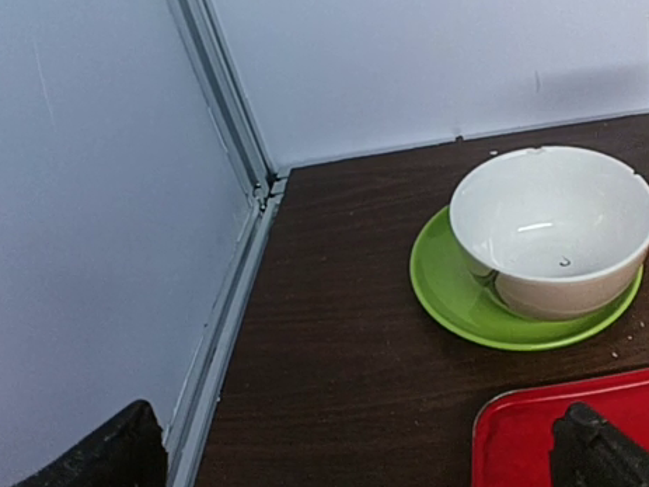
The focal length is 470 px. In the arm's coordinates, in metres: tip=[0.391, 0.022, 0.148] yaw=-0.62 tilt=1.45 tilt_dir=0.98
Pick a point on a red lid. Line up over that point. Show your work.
Red lid: pixel (648, 423)
Where the gripper would land: below the image
Gap right in the image ≈ 0.118 m
Gap up in the image ≈ 0.046 m
Image right, in the arm's axes = (cos(yaw), sin(yaw)) = (cos(-0.62), sin(-0.62)) = (0.814, -0.581)
Image up, in the arm's axes = (-sin(yaw), cos(yaw)) = (0.581, 0.814)
Move = gap right * image right + gap up * image up = 0.118 * (0.814, -0.581) + 0.046 * (0.581, 0.814) = (0.123, -0.031) m
Goal = tip + move = (0.391, 0.022) + (0.123, -0.031) = (0.514, -0.009) m
Length of the move = sqrt(0.123^2 + (-0.031)^2) = 0.127 m
Lined up already (within 0.02 m)? 0.127 >= 0.02, so no
